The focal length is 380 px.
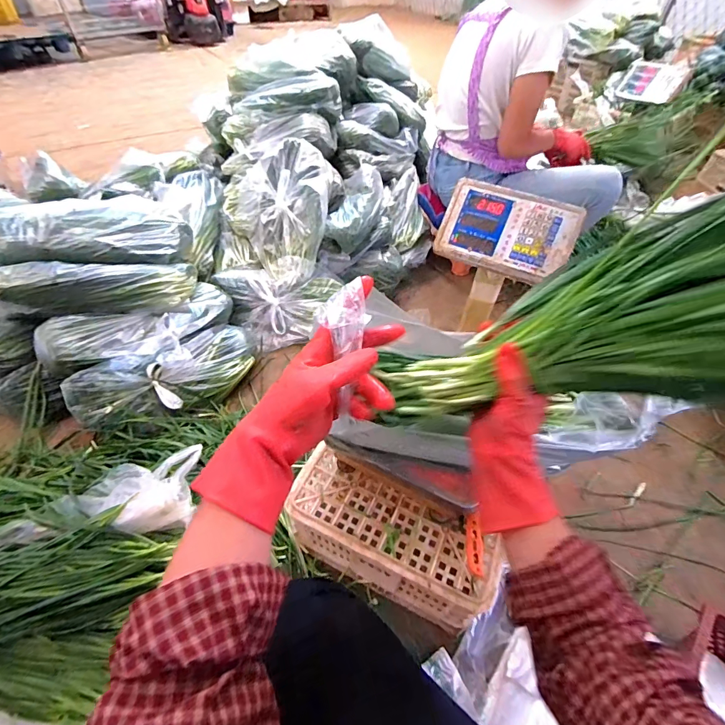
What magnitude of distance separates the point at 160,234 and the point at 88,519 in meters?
0.727

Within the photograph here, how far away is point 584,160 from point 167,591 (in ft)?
4.992

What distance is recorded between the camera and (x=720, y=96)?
191.2 cm

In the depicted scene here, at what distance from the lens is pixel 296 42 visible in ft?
4.825

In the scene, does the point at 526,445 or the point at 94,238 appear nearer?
the point at 526,445

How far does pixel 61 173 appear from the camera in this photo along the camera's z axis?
1371mm

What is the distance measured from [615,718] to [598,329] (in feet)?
0.935

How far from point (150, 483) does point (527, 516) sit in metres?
0.669

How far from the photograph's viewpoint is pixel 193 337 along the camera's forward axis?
1.001 metres

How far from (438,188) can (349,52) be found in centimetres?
58.5

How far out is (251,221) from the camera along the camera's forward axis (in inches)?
47.87

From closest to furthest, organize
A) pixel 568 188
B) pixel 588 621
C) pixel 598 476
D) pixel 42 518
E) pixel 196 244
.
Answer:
pixel 588 621 < pixel 42 518 < pixel 598 476 < pixel 568 188 < pixel 196 244

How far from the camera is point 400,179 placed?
139.3 cm

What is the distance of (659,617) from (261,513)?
871 millimetres

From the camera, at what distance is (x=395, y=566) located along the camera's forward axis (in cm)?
63.3

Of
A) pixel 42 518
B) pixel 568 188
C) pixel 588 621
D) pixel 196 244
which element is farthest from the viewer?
pixel 196 244

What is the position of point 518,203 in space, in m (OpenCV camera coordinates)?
(0.285, -0.291, 0.700)

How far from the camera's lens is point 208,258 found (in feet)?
4.106

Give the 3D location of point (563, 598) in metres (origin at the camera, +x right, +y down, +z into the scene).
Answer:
(0.174, 0.204, 0.331)

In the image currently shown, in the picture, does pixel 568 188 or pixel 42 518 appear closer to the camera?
pixel 42 518

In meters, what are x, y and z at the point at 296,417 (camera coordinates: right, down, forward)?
(-0.053, 0.043, 0.303)

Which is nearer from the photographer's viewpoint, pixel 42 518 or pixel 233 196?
pixel 42 518

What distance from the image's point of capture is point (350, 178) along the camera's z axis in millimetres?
1256
